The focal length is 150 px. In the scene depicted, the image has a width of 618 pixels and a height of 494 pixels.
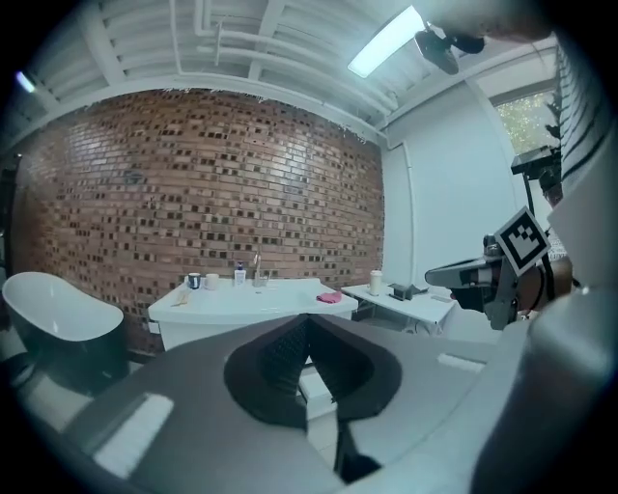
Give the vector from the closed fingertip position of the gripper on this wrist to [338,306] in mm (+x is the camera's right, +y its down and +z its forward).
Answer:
(144, 268, 612)

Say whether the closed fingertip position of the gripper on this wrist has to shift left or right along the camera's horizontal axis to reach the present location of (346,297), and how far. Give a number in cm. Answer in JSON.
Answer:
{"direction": "right", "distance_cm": 21.9}

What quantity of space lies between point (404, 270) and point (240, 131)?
199.5cm

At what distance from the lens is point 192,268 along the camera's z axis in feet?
2.746

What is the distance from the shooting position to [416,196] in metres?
1.263

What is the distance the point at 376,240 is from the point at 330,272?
691 millimetres

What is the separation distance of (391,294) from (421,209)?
898 millimetres

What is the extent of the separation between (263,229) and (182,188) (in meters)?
0.665

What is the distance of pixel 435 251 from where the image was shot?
3.565 ft

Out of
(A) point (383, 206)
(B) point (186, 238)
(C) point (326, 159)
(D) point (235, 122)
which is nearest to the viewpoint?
(B) point (186, 238)

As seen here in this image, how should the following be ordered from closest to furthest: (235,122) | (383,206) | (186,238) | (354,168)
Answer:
(186,238) → (235,122) → (354,168) → (383,206)

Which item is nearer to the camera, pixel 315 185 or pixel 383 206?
pixel 315 185

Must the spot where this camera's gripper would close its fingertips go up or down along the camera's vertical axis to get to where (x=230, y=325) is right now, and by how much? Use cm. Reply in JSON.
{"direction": "down", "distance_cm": 29.3}

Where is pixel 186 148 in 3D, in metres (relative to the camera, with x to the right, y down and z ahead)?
(-0.914, -0.727, 0.770)

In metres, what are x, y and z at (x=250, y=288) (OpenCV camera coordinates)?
(-0.406, 0.296, 0.942)

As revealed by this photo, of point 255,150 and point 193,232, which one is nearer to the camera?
point 193,232

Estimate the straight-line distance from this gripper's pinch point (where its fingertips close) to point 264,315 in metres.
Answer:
0.553

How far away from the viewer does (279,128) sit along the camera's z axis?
1076 millimetres

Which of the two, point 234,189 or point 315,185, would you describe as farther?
point 315,185

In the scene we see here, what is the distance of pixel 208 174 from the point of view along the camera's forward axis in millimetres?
861

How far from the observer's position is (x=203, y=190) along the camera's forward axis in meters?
0.855

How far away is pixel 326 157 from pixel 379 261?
1277mm

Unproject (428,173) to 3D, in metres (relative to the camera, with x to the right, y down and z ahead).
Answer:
(1.187, -0.723, 1.130)

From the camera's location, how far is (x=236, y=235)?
965 millimetres

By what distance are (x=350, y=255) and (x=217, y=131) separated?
159.4 centimetres

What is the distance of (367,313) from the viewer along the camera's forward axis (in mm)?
1400

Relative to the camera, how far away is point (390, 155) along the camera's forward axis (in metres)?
1.522
